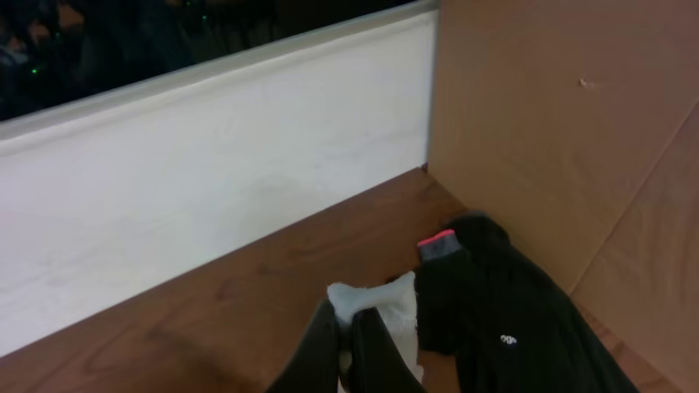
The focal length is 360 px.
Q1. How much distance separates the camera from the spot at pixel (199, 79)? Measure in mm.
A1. 538 mm.

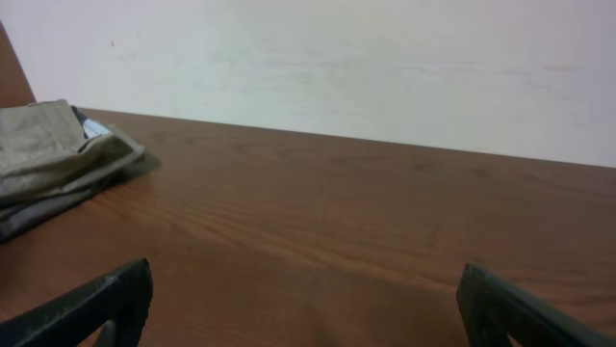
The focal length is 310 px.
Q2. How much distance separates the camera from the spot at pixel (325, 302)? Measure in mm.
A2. 294 mm.

